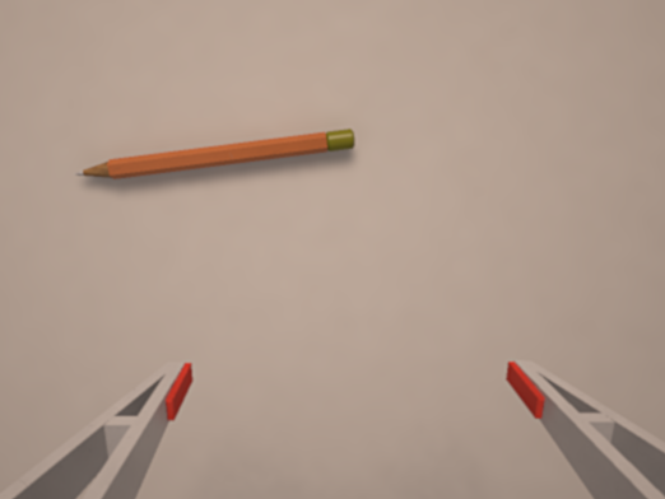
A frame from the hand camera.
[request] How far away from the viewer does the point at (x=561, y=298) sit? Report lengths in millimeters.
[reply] 247
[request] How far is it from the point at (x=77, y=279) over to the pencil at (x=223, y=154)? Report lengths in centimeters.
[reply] 9.4
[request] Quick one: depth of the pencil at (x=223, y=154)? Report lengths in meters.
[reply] 0.206
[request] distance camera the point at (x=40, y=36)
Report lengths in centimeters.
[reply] 19.6
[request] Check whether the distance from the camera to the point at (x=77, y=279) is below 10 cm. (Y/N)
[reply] N
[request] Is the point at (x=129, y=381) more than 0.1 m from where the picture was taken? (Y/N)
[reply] Y
